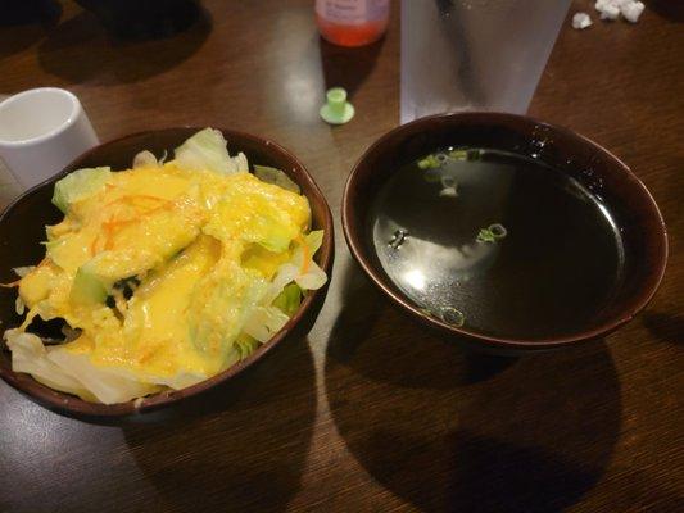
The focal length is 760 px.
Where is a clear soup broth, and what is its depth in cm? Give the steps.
Pixel: (497, 244)
Edge pixels: (371, 205), (620, 277)
Span in pixels = sqrt((620 - 371)^2 + (277 - 205)^2) = 259 px
True span: about 10.0 cm
Depth = focal length * true span / span in pixels = 760 * 10.0 / 259 = 29.3 cm
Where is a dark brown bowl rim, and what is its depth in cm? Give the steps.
Pixel: (470, 334)
Edge pixels: (342, 203), (660, 282)
Span in pixels = sqrt((660 - 342)^2 + (282 - 203)^2) = 328 px
True span: about 10.8 cm
Depth = focal length * true span / span in pixels = 760 * 10.8 / 328 = 25.0 cm
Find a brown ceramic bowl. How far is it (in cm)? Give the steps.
Pixel: (553, 154)
Edge pixels: (353, 169), (666, 257)
Span in pixels = sqrt((666 - 353)^2 + (257 - 169)^2) = 325 px
True span: about 12.4 cm
Depth = focal length * true span / span in pixels = 760 * 12.4 / 325 = 29.0 cm
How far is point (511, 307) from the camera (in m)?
0.28
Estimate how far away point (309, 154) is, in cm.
36.7
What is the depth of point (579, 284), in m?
0.28
